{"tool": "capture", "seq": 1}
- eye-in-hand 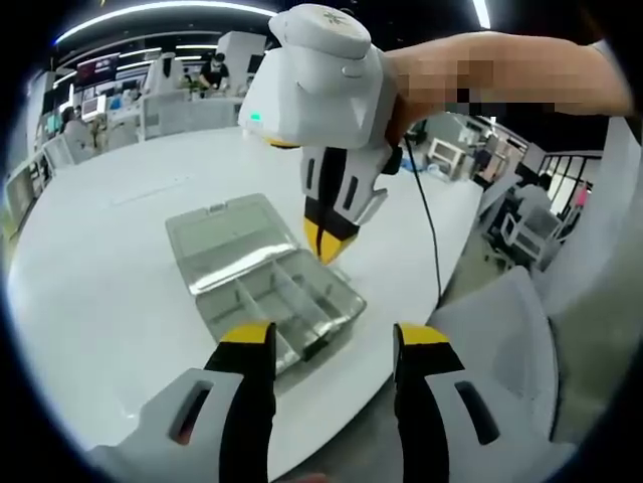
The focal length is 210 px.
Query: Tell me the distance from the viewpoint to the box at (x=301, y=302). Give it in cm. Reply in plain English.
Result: About 23.2 centimetres.
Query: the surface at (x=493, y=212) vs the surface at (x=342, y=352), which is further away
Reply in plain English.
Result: It's the surface at (x=493, y=212).
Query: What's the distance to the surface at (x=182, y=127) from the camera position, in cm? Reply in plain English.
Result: About 79.2 centimetres.
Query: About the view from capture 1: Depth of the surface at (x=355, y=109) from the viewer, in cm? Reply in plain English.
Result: The surface at (x=355, y=109) sits about 8.9 centimetres away.
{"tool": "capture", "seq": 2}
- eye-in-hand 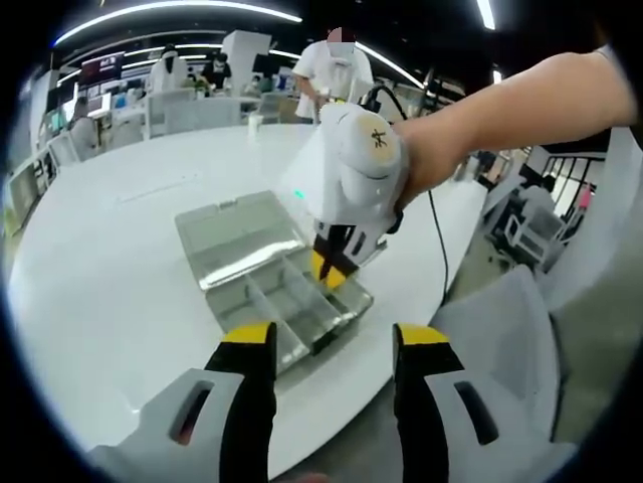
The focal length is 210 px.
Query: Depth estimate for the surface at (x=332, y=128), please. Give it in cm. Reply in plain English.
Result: Looks like 10.1 centimetres.
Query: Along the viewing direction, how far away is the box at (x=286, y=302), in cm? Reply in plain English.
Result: The box at (x=286, y=302) sits about 26.7 centimetres away.
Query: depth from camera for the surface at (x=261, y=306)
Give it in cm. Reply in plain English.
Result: Around 22.7 centimetres.
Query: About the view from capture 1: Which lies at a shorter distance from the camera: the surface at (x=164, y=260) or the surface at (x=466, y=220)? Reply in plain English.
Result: It's the surface at (x=164, y=260).
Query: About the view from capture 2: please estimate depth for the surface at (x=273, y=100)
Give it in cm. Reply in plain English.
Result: It's roughly 250.7 centimetres from the lens.
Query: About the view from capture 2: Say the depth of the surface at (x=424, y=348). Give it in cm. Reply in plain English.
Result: Estimated at 7.7 centimetres.
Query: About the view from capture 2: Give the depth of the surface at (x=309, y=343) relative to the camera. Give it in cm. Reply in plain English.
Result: Estimated at 18.4 centimetres.
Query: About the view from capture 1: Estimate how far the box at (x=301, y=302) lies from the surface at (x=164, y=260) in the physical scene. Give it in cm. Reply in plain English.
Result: Around 23.3 centimetres.
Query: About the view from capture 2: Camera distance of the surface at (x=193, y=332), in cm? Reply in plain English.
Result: I'd say 19.5 centimetres.
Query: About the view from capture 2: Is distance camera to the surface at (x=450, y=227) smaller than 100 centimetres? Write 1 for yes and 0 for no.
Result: 1
